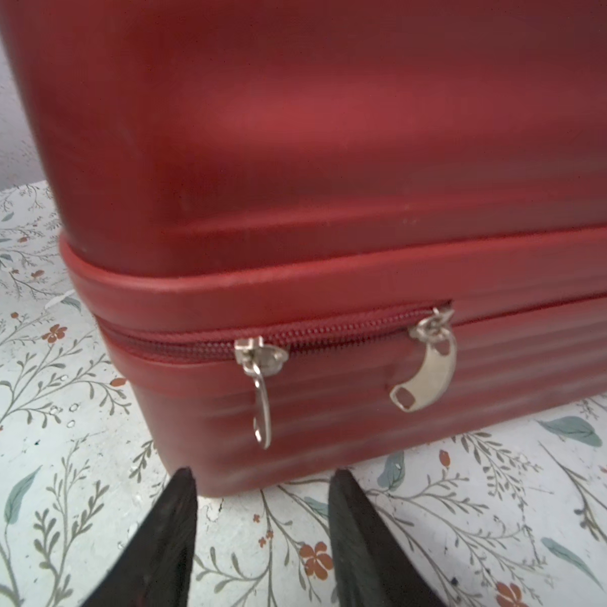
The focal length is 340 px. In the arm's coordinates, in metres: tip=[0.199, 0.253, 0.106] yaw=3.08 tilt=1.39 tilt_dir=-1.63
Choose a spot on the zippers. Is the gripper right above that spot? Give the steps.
Zippers: pixel (312, 336)
Spot straight below the gripper: (271, 605)
Error right in the image ≈ 0.014 m
Error up in the image ≈ 0.025 m
Image right, in the arm's axes = (cos(yaw), sin(yaw)) = (cos(3.08), sin(3.08)) = (-0.998, 0.062)
Image up, in the arm's axes = (-sin(yaw), cos(yaw)) = (-0.062, -0.998)
Move = error right * image right + error up * image up = 0.014 * (-0.998, 0.062) + 0.025 * (-0.062, -0.998) = (-0.016, -0.024) m
Goal = tip + move = (0.199, 0.253) + (-0.016, -0.024) = (0.183, 0.229) m
Length of the move = sqrt((-0.016)^2 + (-0.024)^2) = 0.029 m
Lined up (within 0.02 m)? 0.029 >= 0.02, so no
